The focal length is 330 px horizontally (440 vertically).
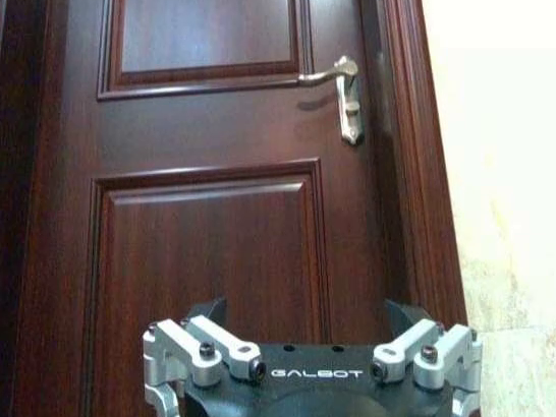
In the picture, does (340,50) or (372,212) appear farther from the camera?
(340,50)

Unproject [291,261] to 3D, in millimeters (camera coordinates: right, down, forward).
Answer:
(28, 76, 632)

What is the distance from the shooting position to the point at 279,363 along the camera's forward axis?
0.13 m

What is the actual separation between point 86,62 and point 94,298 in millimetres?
372

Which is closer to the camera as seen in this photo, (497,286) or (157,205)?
(497,286)

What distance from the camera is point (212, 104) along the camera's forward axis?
69.0 centimetres

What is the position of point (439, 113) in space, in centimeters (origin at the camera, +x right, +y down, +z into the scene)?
(28.5, -12.6, 56.7)

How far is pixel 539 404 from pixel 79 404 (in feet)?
2.45

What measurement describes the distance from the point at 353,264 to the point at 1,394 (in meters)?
0.63

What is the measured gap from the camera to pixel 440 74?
0.58 meters

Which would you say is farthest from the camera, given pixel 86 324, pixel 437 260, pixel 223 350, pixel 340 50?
pixel 340 50

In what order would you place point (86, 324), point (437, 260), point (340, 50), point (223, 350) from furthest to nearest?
1. point (340, 50)
2. point (86, 324)
3. point (437, 260)
4. point (223, 350)

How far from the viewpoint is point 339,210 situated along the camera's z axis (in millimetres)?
645

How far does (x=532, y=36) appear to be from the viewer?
0.59m

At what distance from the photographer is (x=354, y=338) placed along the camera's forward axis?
0.60 meters

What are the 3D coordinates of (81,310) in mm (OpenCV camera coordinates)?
(-359, 141, 623)

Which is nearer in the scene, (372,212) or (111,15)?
(372,212)

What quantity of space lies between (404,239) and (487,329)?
0.16 m

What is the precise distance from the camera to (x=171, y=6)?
733 mm

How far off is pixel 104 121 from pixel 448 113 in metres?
0.67

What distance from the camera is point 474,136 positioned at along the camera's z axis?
1.830ft

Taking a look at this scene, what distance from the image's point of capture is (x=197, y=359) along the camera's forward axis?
0.14 m

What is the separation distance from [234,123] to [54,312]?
426 millimetres
